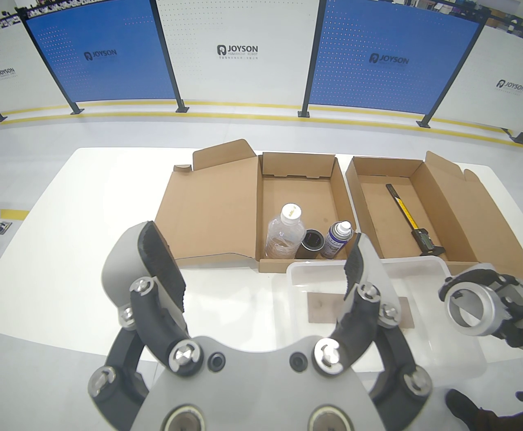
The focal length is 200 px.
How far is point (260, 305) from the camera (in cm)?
39.8
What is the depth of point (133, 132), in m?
2.151
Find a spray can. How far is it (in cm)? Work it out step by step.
Pixel: (340, 232)
Endpoints: (327, 232), (344, 245)
Size in pixels = sqrt((344 - 327)**2 + (245 - 232)**2) = 21 px
Physical size ~ 4.0 cm
Depth = focal length * physical size / size in pixels = 200 * 4.0 / 21 = 38.1 cm
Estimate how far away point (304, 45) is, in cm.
176.7
